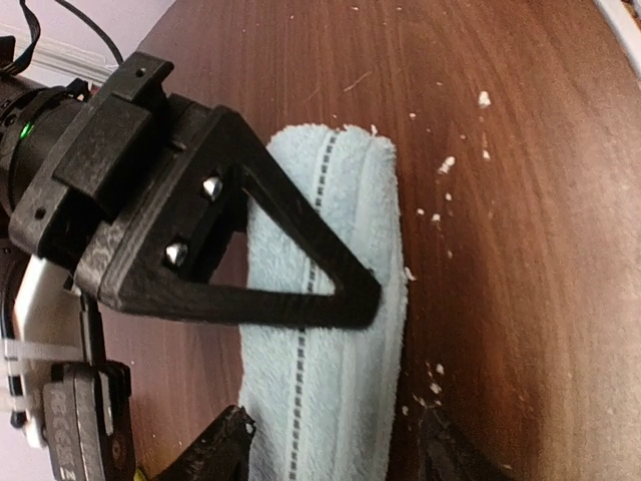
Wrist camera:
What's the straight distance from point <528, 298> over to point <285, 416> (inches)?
about 3.6 in
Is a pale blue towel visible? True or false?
true
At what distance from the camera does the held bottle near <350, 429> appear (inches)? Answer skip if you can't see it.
skip
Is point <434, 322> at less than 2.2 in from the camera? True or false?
false
